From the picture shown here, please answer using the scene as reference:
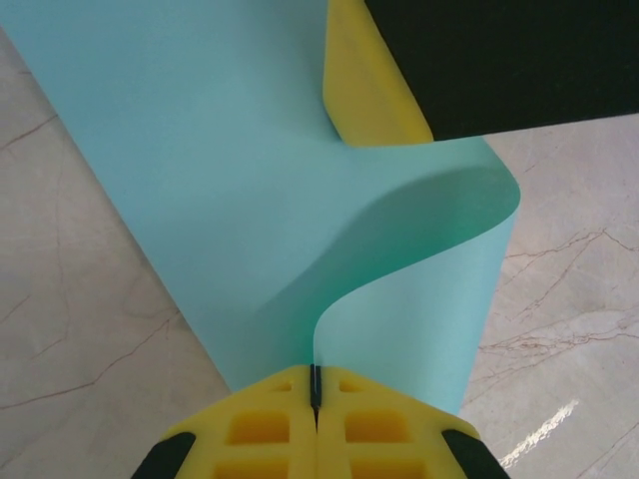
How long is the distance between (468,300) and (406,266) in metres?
0.023

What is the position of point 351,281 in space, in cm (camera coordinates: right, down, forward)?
(1.0, 1.1, 10.7)

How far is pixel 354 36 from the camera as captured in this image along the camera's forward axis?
7.0 centimetres

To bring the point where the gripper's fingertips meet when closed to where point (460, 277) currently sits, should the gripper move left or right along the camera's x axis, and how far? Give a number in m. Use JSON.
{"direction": "right", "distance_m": 0.042}

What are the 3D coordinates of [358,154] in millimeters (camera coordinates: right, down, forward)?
(12, -24, 107)

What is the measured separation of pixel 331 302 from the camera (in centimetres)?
10.6

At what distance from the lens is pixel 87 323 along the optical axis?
3.49 inches

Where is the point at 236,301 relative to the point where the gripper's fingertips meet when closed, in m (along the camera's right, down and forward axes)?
(-0.020, -0.020, 0.005)

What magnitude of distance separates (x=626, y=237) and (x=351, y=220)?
0.107 metres

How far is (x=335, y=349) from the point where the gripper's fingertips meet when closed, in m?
0.014

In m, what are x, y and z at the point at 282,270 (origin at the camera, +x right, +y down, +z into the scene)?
(-0.008, 0.008, 0.101)

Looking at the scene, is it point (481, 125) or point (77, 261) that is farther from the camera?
point (77, 261)

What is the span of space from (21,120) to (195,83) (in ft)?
0.126

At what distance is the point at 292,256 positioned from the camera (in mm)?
102

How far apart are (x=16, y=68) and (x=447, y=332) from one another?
125 mm

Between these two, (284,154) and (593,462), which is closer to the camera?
(284,154)

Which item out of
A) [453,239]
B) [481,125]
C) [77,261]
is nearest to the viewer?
[481,125]

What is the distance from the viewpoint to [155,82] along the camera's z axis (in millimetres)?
91

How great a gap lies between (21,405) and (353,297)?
0.080m

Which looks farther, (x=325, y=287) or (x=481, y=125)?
(x=325, y=287)

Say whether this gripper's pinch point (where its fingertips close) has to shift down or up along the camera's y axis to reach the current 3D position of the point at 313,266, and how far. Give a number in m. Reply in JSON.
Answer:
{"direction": "up", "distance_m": 0.028}

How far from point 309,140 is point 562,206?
0.297 ft

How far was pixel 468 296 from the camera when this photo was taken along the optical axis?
0.378 ft

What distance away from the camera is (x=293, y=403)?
72 millimetres

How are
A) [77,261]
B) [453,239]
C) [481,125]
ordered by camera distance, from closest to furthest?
1. [481,125]
2. [77,261]
3. [453,239]

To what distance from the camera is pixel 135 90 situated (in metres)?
0.090

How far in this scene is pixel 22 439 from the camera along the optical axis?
0.279ft
